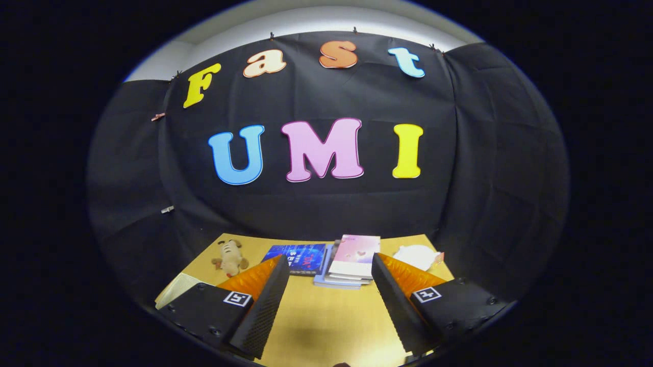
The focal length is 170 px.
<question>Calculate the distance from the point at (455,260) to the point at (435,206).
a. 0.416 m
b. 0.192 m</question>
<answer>a</answer>
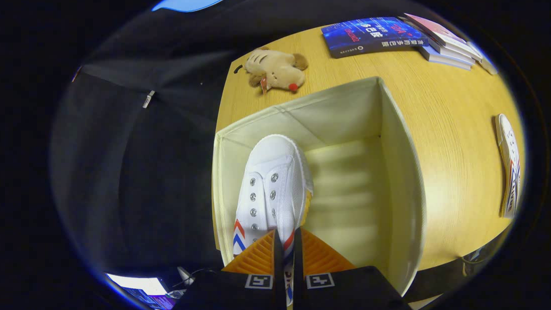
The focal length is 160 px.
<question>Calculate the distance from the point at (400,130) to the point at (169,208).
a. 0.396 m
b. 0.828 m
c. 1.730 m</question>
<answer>b</answer>
